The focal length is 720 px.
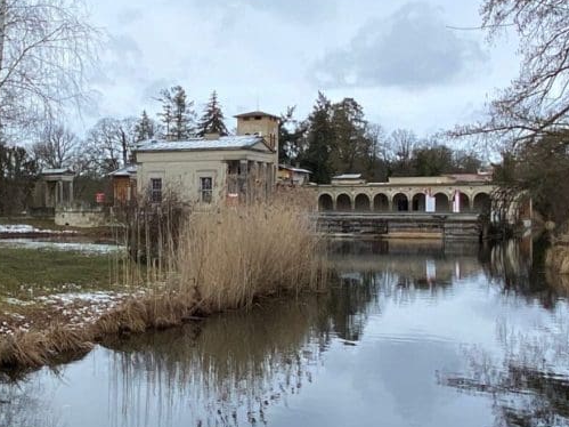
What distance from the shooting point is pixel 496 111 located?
17.0m

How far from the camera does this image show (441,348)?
425 inches

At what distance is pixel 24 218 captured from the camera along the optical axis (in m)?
37.8

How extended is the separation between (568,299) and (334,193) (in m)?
40.7

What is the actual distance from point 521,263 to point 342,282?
35.7 feet

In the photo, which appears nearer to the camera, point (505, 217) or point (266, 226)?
point (266, 226)

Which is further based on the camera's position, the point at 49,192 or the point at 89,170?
the point at 89,170

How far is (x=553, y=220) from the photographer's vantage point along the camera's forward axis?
139 ft

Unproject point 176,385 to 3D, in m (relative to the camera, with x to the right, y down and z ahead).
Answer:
(-1.24, 1.95, 8.11)

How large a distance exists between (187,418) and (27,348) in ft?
9.29

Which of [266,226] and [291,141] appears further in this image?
[291,141]

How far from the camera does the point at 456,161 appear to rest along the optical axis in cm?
6813

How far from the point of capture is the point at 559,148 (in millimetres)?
17559

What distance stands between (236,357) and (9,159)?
120ft

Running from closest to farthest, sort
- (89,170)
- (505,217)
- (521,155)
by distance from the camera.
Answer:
(521,155)
(505,217)
(89,170)

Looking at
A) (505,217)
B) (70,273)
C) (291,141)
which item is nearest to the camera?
(70,273)

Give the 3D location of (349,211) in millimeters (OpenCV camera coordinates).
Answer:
(4610, -128, 53046)

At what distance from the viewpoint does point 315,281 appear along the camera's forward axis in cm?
1699

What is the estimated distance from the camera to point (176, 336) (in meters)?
11.0

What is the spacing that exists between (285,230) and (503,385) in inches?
310

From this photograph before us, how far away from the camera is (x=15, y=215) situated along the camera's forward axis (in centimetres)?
4029

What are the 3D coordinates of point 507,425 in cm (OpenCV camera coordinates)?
(209, 200, 707)

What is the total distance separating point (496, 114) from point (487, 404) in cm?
1059
